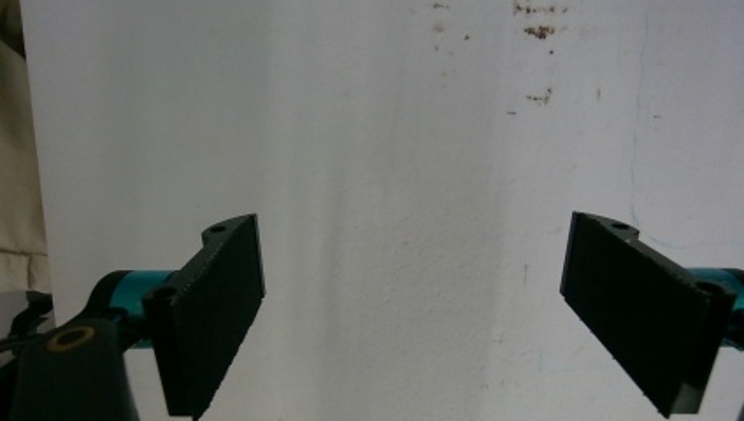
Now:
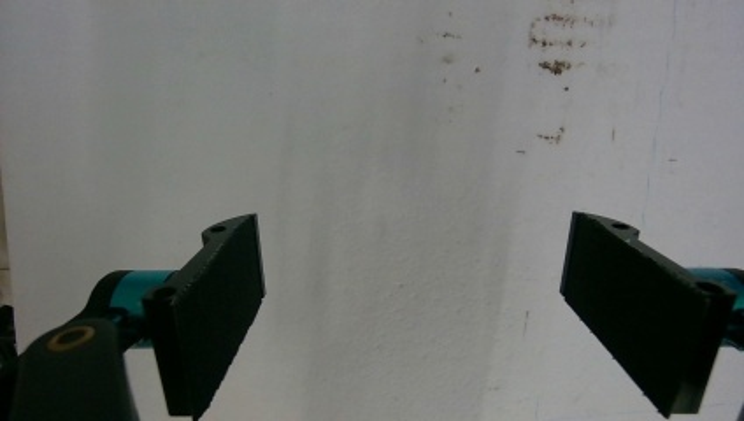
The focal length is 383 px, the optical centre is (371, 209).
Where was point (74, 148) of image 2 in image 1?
[99, 121]
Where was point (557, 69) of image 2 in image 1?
[541, 34]
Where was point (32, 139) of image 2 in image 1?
[61, 115]
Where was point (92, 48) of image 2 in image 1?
[113, 29]
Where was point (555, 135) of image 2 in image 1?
[543, 97]
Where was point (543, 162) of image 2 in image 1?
[533, 122]
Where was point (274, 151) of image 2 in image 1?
[282, 119]
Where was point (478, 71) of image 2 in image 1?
[467, 38]
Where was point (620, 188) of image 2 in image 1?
[608, 145]
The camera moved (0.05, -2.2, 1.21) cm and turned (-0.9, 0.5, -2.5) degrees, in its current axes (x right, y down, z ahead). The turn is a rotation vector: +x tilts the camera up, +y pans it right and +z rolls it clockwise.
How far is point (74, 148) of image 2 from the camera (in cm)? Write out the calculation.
In image 1: (99, 121)
Lens distortion: small
Without the rotation = (99, 121) rotated by (0.9, -0.5, 2.5) degrees = (97, 102)
Disparity in y = 102 - 148 = -46 px
Pixels from centre = 102 - 209 = -107 px
Depth = (focal length · move down - pixels from centre · move ahead) / disparity = (383 · (-2.2) - (-107) · 1.21) / (-46) = (-842.6 - (-129.47)) / (-46) = -713.13 / (-46) = 15.5 cm
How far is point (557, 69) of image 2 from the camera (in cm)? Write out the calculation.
In image 1: (541, 34)
Lens distortion: small
Without the rotation = (541, 34) rotated by (0.9, -0.5, 2.5) degrees = (546, 35)
Disparity in y = 35 - 69 = -34 px
Pixels from centre = 35 - 209 = -174 px
Depth = (focal length · move down - pixels from centre · move ahead) / disparity = (383 · (-2.2) - (-174) · 1.21) / (-34) = (-842.6 - (-210.54)) / (-34) = -632.06 / (-34) = 18.6 cm
